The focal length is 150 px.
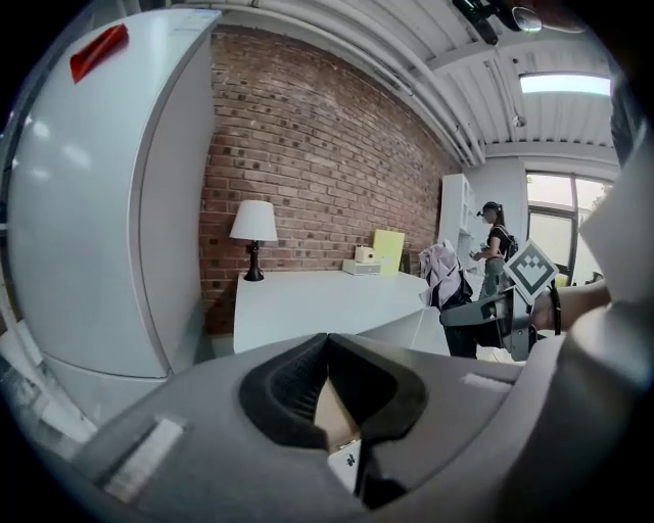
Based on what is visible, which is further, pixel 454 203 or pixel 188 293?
pixel 454 203

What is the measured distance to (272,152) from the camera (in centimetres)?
70.6

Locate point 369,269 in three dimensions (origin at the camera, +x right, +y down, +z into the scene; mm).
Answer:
(294, 57, 1018)

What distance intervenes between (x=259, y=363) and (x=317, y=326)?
0.38m

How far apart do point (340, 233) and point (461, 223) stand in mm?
1532

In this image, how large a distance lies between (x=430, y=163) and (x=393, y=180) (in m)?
0.85

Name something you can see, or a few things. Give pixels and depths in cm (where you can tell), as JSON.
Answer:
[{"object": "table lamp", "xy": [252, 232], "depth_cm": 57.6}, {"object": "umbrella", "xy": [442, 267], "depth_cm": 23.1}, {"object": "tall white fridge", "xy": [93, 204]}]

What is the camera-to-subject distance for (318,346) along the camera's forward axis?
0.302 feet

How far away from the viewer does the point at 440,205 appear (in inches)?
66.59

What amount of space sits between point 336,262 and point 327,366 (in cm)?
95.4

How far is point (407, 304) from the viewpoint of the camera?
0.62 metres

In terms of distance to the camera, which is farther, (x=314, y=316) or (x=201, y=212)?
(x=201, y=212)

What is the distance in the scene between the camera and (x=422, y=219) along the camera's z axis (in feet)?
4.91

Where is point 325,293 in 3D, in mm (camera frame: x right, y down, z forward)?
(-2, 142, 653)

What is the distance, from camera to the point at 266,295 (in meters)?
0.55

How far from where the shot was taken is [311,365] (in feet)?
0.27

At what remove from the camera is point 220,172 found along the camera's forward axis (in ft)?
2.00

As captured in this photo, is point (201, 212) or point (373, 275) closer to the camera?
point (201, 212)
